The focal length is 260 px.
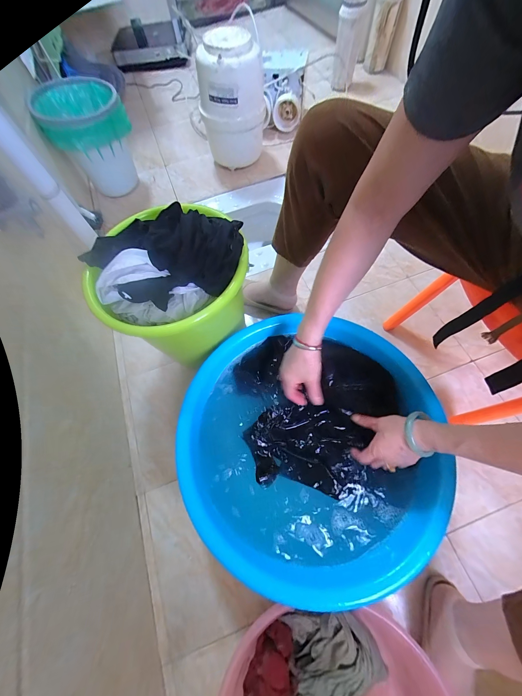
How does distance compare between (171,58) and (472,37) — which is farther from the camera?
(171,58)

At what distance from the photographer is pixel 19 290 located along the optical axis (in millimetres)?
483

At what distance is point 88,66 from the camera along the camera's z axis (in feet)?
3.420

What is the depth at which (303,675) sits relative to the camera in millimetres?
434

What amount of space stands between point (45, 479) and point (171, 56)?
187.7 cm

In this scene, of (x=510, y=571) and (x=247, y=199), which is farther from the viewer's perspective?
(x=247, y=199)

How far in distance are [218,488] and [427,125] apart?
1.862 ft

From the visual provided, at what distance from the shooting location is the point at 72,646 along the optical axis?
0.338m

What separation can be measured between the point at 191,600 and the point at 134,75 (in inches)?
77.48

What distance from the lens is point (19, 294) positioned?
1.577 feet

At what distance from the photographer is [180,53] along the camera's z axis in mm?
1298

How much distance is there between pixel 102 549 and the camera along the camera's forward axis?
44.7 centimetres

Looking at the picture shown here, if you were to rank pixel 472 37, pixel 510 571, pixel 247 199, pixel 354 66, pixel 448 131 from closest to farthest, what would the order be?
pixel 472 37 < pixel 448 131 < pixel 510 571 < pixel 247 199 < pixel 354 66

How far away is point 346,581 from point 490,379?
1.331 feet

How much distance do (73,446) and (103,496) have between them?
0.370 ft

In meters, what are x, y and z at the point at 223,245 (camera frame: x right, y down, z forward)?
(-0.063, -0.172, 0.430)

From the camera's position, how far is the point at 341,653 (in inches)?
16.68

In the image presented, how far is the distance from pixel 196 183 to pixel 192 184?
0.018m

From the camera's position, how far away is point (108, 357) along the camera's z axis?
2.159 ft

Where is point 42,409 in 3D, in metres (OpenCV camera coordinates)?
(-0.376, 0.105, 0.439)

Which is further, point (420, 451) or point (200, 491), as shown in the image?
point (200, 491)

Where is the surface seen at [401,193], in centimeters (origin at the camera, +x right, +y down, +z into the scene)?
(16.3, -17.9, 29.6)

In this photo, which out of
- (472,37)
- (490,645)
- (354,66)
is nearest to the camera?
(472,37)
